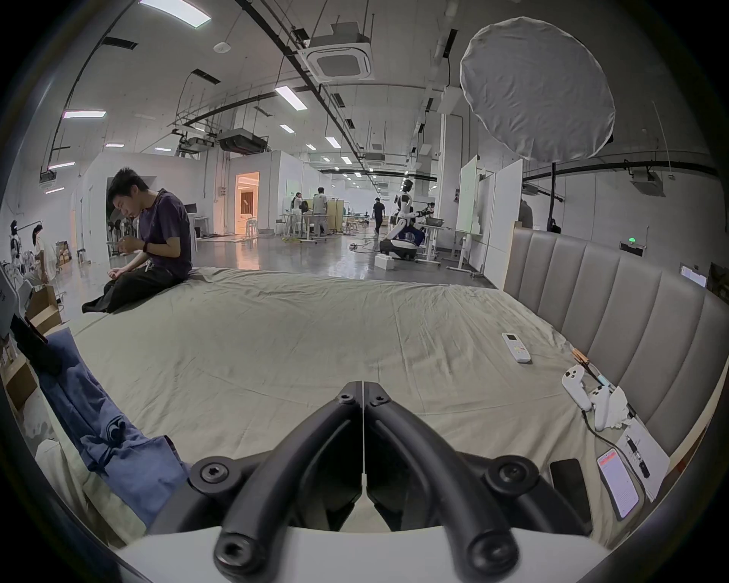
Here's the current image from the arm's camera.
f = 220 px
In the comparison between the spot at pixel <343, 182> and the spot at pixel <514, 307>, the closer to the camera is the spot at pixel <514, 307>.
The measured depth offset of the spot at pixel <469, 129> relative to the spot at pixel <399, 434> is 4.5 metres.
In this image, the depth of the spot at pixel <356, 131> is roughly 6.1 metres.
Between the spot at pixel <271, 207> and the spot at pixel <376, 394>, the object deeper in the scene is the spot at pixel <271, 207>.
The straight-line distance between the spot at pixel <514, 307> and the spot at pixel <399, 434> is 1.0 metres.
